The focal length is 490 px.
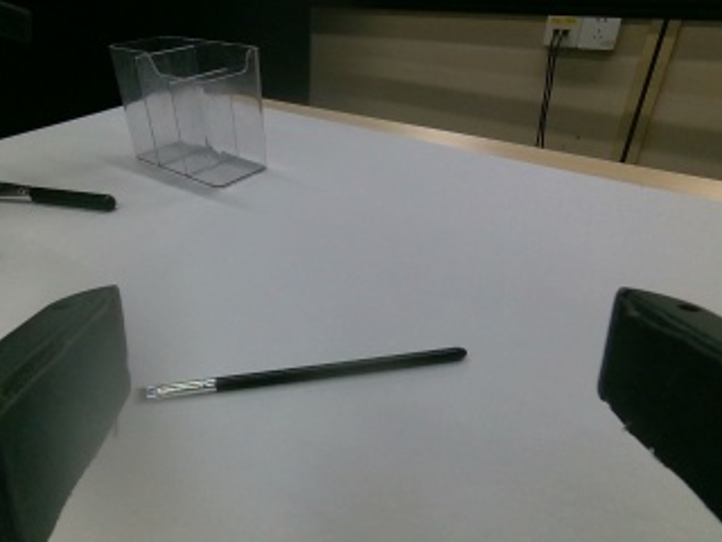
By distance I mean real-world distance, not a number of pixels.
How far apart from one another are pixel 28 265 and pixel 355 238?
212 millimetres

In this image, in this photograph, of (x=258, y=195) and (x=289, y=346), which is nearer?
(x=289, y=346)

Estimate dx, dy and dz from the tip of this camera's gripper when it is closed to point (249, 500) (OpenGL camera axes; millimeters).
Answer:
(-39, -75, -58)

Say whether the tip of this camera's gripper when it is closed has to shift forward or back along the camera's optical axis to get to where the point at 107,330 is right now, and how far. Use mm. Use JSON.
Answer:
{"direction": "back", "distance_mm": 36}

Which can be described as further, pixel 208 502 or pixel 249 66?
pixel 249 66

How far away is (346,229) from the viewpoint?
33.6cm

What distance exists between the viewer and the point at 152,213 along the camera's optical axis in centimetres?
35.7

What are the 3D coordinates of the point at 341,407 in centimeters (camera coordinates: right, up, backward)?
(-0.9, -5.8, -20.8)

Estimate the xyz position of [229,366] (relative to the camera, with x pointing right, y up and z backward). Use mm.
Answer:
(-62, -45, -226)

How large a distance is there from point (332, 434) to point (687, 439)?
143 millimetres

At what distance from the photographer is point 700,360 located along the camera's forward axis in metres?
0.068

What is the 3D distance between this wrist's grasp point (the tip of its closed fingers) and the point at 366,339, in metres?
0.133

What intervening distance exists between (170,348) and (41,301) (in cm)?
9.5

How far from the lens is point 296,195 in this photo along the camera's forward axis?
15.03 inches

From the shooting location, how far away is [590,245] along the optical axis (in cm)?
32.0

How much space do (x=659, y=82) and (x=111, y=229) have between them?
1381 mm

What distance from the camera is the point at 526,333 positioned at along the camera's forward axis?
9.81 inches

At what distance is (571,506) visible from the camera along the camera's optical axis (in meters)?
0.173

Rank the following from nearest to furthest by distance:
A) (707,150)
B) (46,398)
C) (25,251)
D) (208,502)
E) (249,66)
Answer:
(46,398) → (208,502) → (25,251) → (249,66) → (707,150)

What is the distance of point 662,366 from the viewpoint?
75 millimetres

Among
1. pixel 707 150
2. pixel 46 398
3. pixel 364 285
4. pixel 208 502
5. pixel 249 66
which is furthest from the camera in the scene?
pixel 707 150

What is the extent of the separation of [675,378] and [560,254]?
252 millimetres

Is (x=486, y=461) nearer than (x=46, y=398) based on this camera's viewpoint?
No

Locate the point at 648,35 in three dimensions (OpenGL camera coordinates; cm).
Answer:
(68.8, 56.9, -123.9)

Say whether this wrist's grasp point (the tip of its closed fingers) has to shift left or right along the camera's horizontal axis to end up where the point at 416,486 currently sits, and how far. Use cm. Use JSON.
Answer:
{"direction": "right", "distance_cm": 2.1}

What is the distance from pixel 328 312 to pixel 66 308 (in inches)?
7.49

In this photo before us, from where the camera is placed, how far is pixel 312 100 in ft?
5.798
